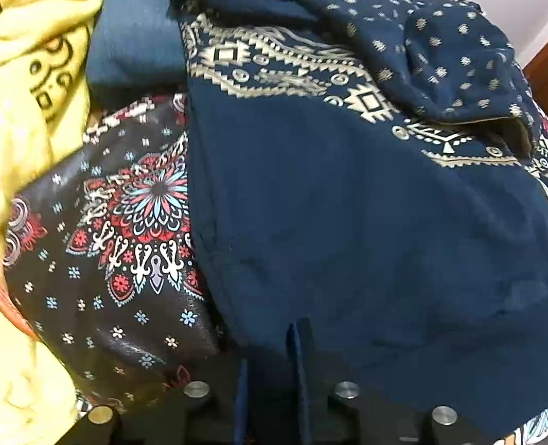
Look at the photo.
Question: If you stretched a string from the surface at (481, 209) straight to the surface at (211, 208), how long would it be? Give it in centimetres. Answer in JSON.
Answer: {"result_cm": 13.3}

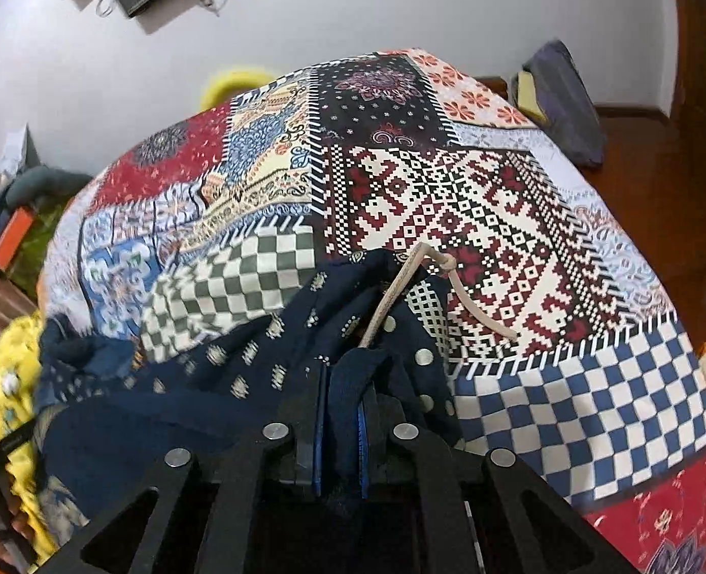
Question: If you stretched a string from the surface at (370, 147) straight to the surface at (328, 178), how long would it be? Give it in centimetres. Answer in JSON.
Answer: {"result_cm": 6.0}

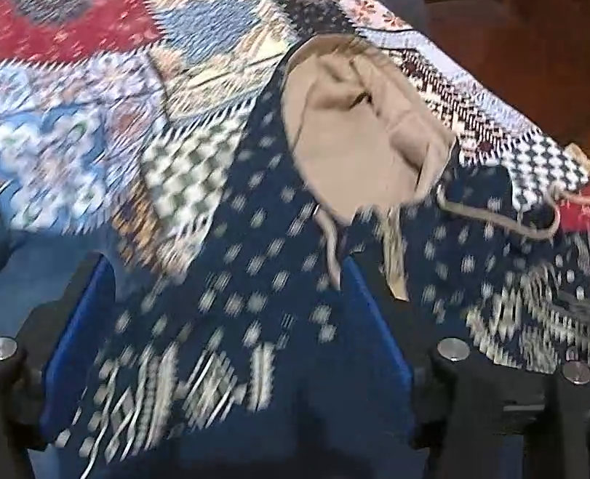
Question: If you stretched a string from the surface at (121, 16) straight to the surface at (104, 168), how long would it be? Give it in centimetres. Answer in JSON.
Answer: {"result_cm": 21.3}

